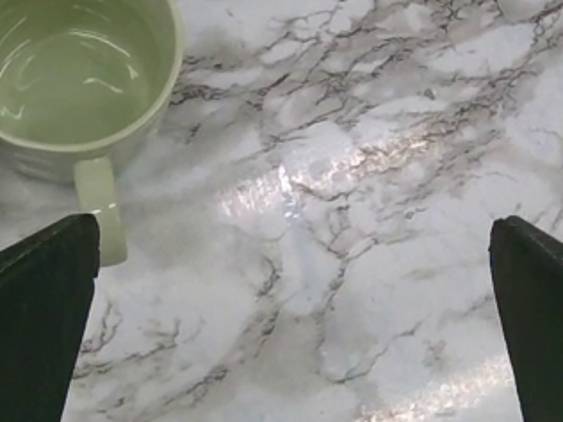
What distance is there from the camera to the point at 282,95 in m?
0.36

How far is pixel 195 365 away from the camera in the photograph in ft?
1.10

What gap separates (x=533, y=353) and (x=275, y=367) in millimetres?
231

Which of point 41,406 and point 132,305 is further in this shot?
point 132,305

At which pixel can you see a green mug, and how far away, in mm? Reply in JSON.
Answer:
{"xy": [59, 50], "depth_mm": 336}

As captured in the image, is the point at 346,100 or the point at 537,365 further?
the point at 346,100

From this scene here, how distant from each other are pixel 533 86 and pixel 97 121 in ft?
0.81

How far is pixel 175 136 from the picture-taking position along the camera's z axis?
1.137ft

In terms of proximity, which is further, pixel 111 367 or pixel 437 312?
pixel 437 312

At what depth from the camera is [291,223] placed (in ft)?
1.16

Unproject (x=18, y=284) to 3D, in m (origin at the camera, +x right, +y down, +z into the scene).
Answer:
(-0.042, 0.012, 0.116)

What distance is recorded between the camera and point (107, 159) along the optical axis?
26.5 centimetres

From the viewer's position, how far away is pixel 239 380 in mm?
338

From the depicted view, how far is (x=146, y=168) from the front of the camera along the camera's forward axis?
1.119ft

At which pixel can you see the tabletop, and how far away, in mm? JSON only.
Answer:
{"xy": [460, 66], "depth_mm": 390}

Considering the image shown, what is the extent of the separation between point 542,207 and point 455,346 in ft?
0.31

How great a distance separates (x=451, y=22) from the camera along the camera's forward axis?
0.39 metres

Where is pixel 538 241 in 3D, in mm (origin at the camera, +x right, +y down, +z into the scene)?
(46, 5, 123)

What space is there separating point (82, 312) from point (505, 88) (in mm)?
314
